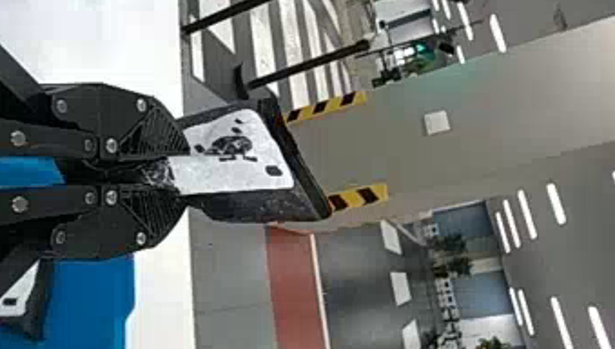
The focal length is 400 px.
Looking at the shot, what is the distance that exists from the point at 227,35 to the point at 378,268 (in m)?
4.194

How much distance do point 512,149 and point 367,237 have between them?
367.7 cm

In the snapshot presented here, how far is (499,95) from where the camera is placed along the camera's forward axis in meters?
2.168

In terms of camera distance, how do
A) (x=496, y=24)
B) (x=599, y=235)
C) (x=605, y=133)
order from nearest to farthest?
(x=605, y=133) < (x=599, y=235) < (x=496, y=24)

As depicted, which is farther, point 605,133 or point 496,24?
point 496,24

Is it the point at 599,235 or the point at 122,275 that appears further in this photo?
the point at 599,235

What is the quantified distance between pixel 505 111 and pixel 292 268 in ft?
5.844

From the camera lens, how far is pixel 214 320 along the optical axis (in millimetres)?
1812

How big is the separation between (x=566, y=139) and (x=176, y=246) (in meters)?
2.121

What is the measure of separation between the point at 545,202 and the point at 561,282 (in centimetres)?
142.5

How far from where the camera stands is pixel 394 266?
7248mm

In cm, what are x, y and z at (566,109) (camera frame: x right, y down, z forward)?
(135.8, -33.8, 202.4)

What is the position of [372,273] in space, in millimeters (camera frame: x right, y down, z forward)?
(888, 1345, 5365)

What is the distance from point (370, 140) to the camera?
2.383 meters

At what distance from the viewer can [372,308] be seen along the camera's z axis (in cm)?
489.6

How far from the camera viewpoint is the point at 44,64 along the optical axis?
1.302 ft

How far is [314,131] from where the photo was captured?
2.538 metres

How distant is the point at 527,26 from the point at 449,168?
3.952 m

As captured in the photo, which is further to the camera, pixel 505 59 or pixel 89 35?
pixel 505 59

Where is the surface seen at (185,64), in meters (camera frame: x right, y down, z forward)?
(-0.652, -0.590, 2.108)

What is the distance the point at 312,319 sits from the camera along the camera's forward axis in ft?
10.125

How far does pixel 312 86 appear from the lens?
4666mm

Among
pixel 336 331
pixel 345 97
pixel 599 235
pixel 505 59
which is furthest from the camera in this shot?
pixel 599 235
